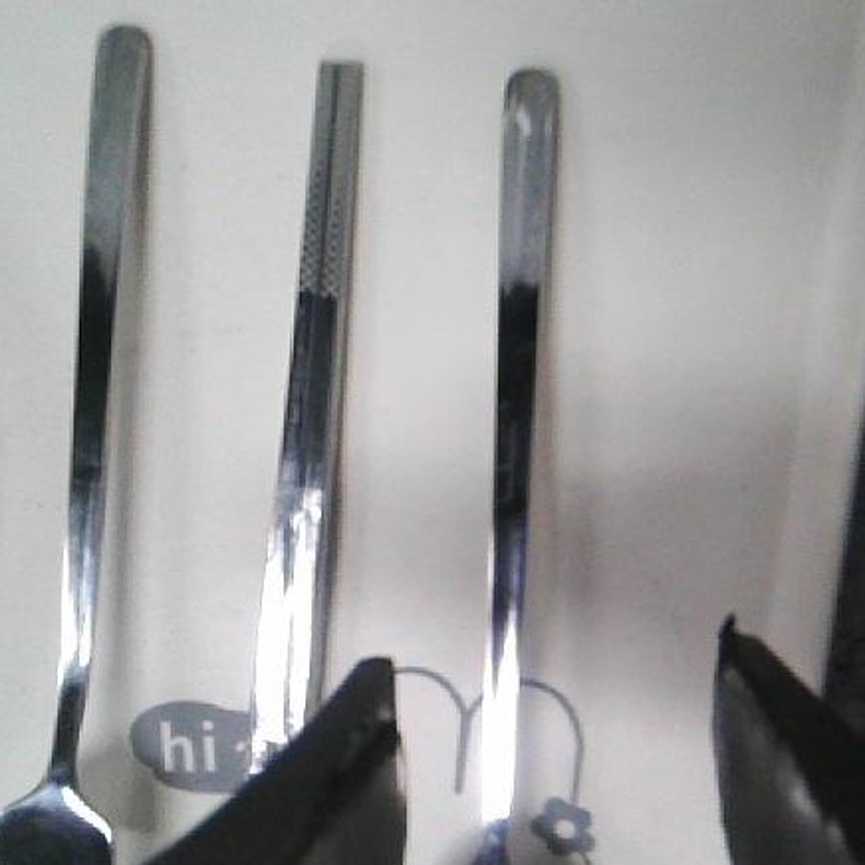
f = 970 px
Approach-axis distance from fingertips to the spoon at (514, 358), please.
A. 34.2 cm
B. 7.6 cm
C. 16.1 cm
B
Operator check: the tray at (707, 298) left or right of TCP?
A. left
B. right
B
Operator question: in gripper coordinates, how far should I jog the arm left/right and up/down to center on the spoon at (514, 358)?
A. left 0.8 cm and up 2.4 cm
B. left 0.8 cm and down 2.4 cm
A
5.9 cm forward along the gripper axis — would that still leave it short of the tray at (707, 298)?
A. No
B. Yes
B
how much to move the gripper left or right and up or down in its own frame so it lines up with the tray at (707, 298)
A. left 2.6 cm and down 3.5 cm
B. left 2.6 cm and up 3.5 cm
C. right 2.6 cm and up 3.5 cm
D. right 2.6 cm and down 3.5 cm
C
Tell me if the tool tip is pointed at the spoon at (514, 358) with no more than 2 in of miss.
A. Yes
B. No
A
